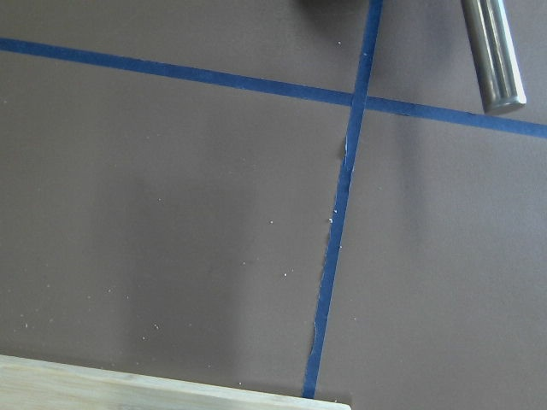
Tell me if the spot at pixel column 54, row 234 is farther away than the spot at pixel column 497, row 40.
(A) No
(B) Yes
B

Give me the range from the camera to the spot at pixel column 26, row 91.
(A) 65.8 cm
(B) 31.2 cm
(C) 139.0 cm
B

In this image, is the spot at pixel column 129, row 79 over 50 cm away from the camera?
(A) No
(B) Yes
A

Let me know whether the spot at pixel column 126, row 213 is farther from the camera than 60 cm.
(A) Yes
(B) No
B

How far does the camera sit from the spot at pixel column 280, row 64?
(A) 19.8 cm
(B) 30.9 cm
B

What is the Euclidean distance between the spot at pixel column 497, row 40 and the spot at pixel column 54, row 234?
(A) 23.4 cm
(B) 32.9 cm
B

